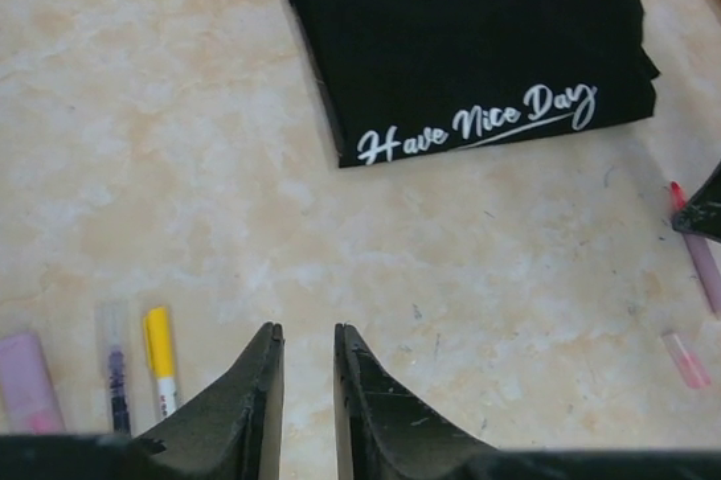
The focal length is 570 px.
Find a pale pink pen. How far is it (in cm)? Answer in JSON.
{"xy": [16, 352], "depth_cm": 31.9}
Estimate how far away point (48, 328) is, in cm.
34.0
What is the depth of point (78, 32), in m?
0.40
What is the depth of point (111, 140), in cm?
38.0
